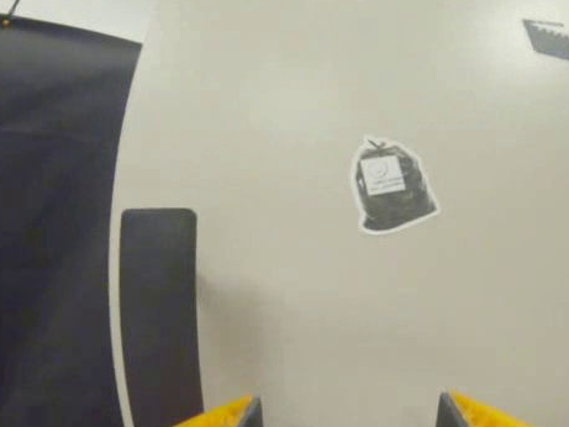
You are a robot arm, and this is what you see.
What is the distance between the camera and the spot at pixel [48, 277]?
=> Roughly 86.9 centimeters from the viewpoint.
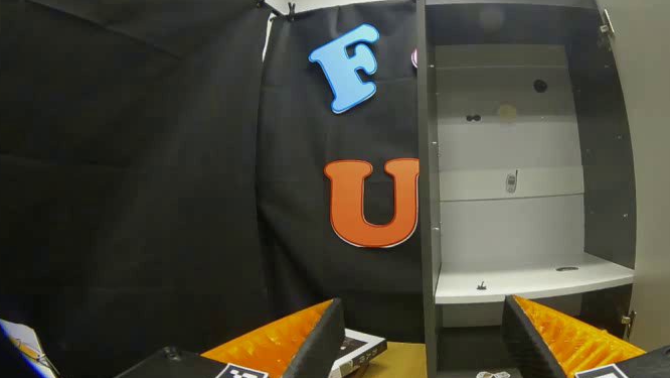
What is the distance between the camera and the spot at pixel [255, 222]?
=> Roughly 102.1 centimeters from the viewpoint.
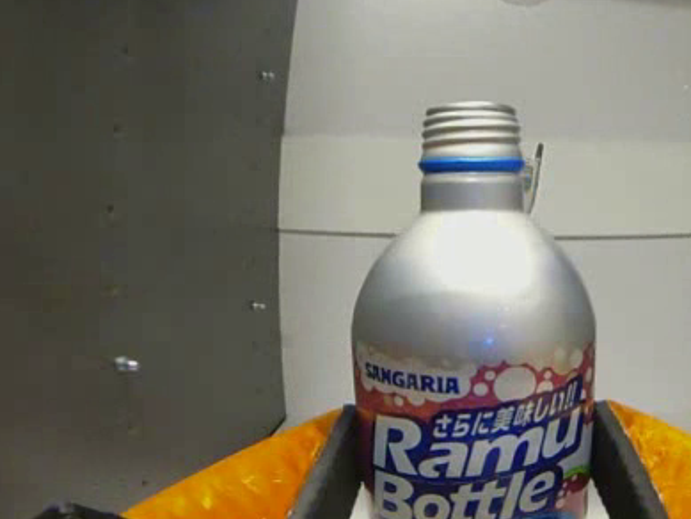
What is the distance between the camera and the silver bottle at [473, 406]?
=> Roughly 11.1 centimeters from the viewpoint.
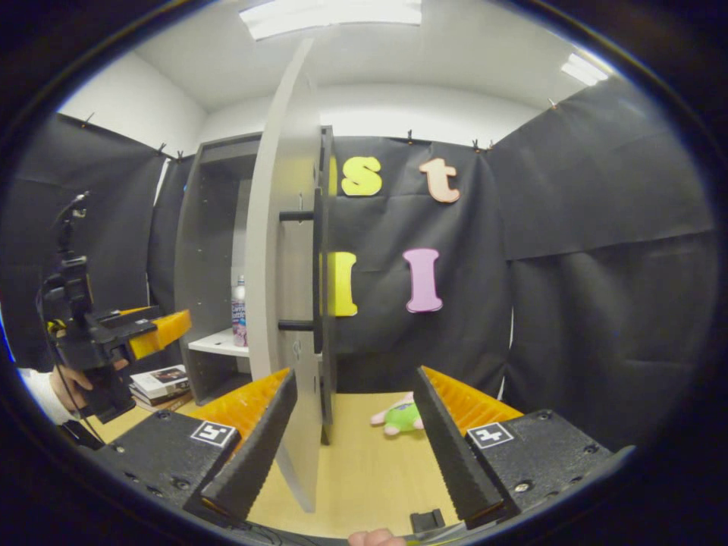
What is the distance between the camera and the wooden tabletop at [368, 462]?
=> Roughly 45.1 centimeters from the viewpoint.
